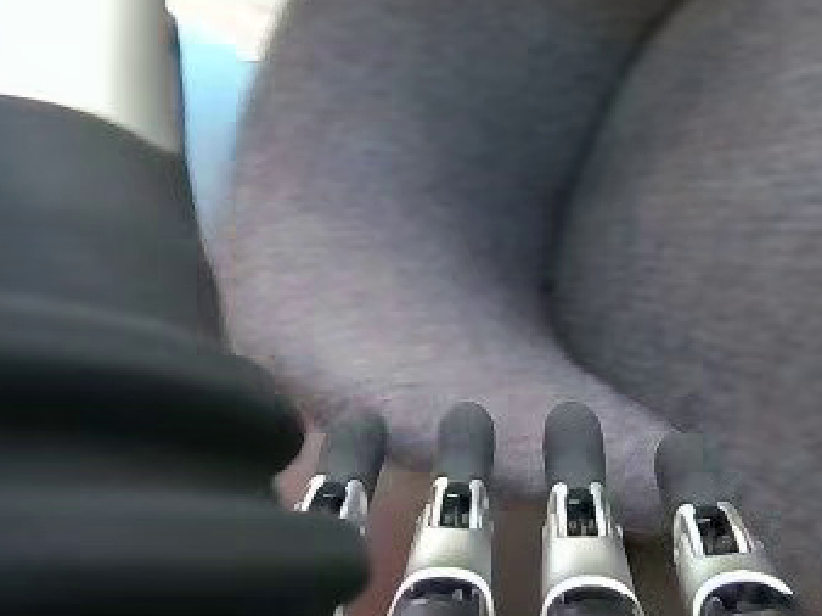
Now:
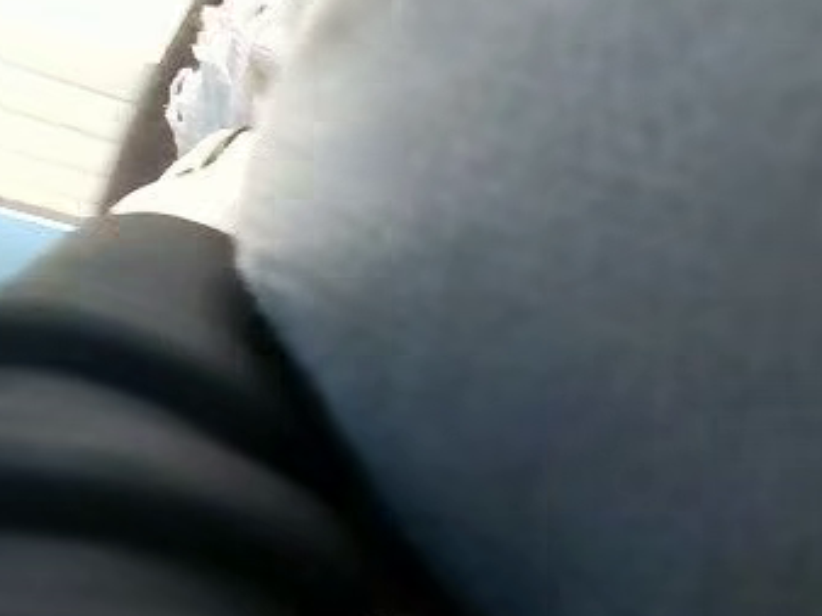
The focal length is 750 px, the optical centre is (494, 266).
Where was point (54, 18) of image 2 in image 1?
out of view
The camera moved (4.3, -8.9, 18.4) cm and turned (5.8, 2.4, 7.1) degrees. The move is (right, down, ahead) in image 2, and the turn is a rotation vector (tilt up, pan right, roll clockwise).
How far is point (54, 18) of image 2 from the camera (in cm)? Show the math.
Same point in image 1: out of view, so can't triangulate
Depth by eye ≈ 151.1 cm
